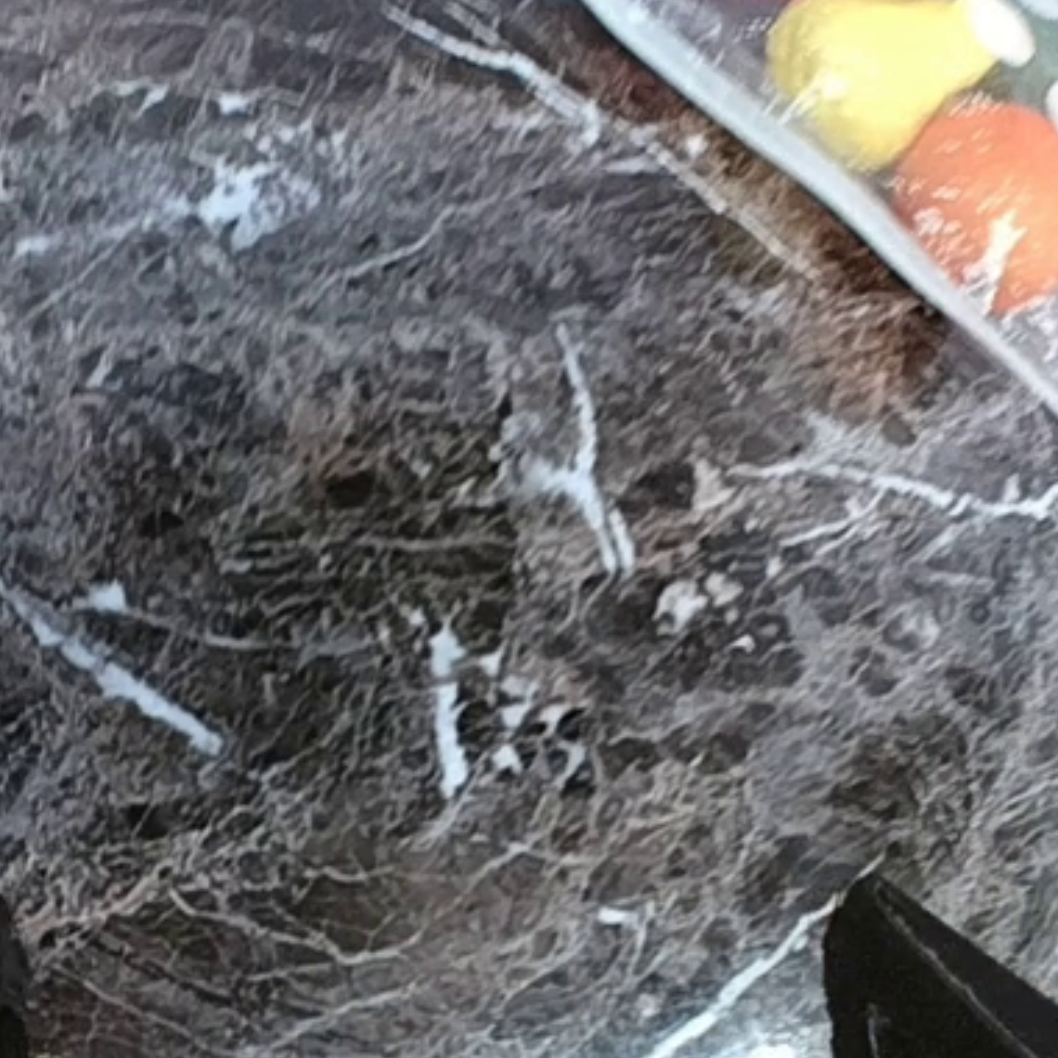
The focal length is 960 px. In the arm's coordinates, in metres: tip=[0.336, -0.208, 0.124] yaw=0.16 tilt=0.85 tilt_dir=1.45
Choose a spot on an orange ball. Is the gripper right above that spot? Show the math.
Orange ball: at (992, 190)
Where the gripper would land: (276, 886)
Offset right in the image ≈ 0.212 m
Offset up in the image ≈ 0.189 m
Image right, in the arm's axes = (cos(yaw), sin(yaw)) = (cos(0.16), sin(0.16)) = (0.987, 0.159)
Image up, in the arm's axes = (-sin(yaw), cos(yaw)) = (-0.159, 0.987)
Move = offset right × image right + offset up × image up = 0.212 × (0.987, 0.159) + 0.189 × (-0.159, 0.987) = (0.179, 0.220) m
Goal = tip + move = (0.336, -0.208) + (0.179, 0.220) = (0.515, 0.012) m
Distance to move = √(0.179² + 0.220²) = 0.284 m
Lined up (within 0.02 m)? 0.284 ≥ 0.02, so no
